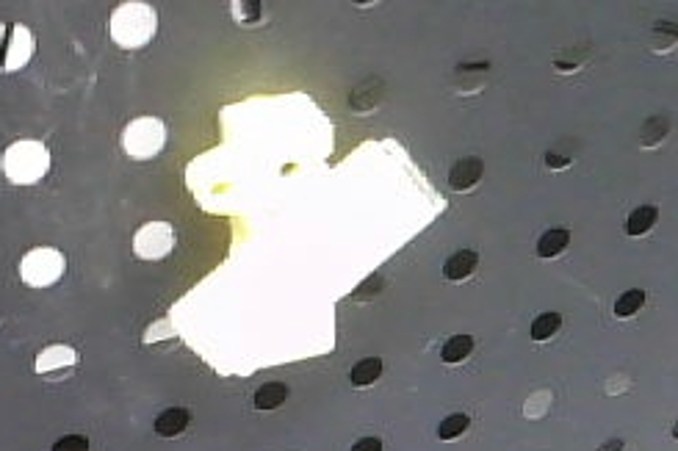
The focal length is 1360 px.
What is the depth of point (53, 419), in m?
0.20
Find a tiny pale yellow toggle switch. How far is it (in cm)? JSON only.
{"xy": [314, 222], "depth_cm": 18.0}
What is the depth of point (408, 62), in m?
0.19
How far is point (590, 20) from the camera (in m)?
0.20
